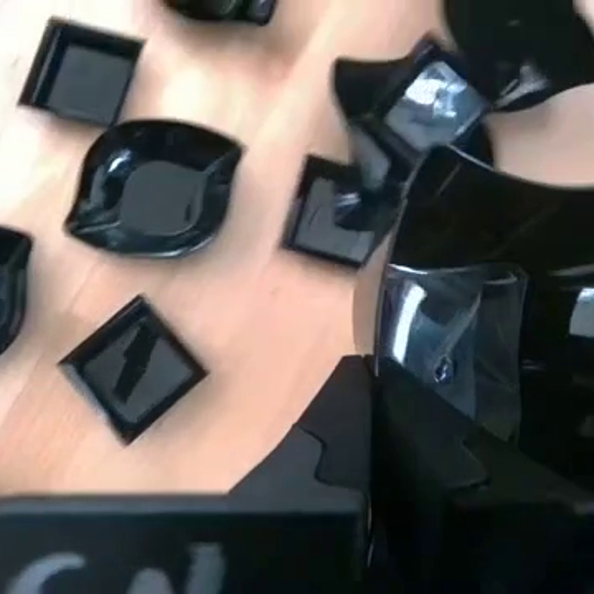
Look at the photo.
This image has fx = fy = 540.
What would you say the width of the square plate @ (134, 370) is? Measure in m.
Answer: 0.060m
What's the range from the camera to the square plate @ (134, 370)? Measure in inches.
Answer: 12.5in
